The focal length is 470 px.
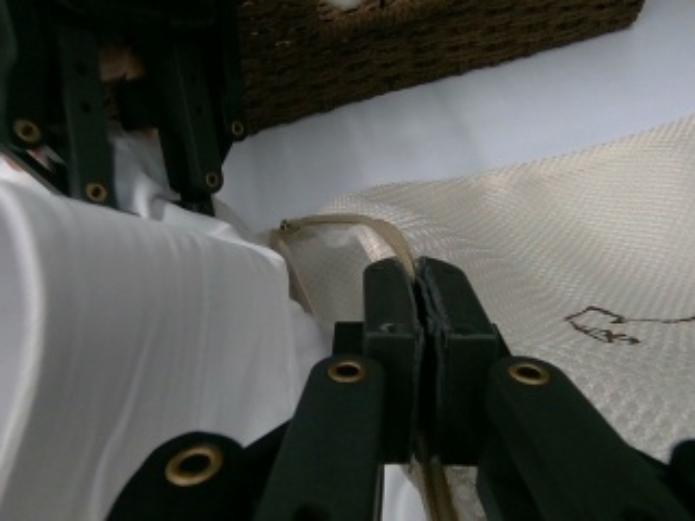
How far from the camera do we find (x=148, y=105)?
171mm

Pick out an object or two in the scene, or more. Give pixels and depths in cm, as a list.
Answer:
- bag (607, 218): 25.1 cm

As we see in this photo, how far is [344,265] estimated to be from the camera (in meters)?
0.246

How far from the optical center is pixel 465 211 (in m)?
0.267

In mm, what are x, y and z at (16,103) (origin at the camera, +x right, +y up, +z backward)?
(-69, 33, -100)

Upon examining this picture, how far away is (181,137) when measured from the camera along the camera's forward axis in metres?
0.167

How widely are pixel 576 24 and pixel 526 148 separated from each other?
0.110m

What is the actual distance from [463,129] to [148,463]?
0.289m

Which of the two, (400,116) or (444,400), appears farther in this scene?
(400,116)

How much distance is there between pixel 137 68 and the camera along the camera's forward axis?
165mm

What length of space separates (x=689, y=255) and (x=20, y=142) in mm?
277

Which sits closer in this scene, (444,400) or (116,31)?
(444,400)

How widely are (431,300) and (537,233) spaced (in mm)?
186

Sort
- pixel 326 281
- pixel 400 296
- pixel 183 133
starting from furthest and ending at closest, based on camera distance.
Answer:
pixel 326 281
pixel 183 133
pixel 400 296

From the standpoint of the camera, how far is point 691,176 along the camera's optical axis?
0.253m

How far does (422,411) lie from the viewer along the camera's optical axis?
8.3 cm

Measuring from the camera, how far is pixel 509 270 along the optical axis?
0.787 feet

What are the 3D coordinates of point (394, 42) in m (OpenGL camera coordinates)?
(0.030, 0.140, -0.302)
